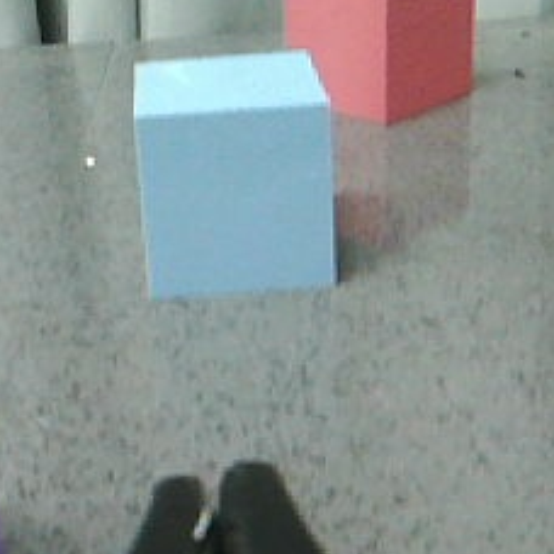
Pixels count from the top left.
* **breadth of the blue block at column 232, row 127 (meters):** 0.06
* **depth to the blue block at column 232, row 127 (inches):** 14
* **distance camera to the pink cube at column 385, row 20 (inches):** 20
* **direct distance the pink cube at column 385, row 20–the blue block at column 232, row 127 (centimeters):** 17
